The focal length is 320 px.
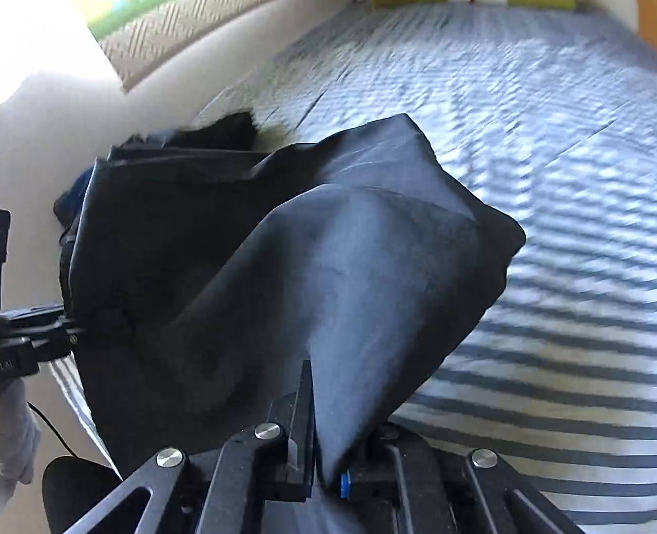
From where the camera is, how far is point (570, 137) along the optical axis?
0.980 feet

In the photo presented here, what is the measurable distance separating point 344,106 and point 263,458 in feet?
2.007

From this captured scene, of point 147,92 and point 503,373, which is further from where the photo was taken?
point 147,92

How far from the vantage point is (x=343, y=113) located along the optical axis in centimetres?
54.6

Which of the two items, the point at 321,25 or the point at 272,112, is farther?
the point at 321,25

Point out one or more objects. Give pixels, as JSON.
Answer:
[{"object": "wall", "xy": [32, 100]}]

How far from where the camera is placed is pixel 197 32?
2.443 ft

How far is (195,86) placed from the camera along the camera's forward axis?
0.873 m

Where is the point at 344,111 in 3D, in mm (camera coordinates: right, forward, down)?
(29, 550, -294)

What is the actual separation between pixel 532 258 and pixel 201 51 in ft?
3.725

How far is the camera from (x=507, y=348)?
20.2 cm

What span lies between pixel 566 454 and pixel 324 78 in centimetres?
82.9

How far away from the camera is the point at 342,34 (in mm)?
938

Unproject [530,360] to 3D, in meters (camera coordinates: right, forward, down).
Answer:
(0.147, 0.190, 0.065)

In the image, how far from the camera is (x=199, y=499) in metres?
0.057

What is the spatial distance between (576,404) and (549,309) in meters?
0.078

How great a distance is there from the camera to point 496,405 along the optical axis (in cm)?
18.2

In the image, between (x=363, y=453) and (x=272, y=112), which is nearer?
(x=363, y=453)
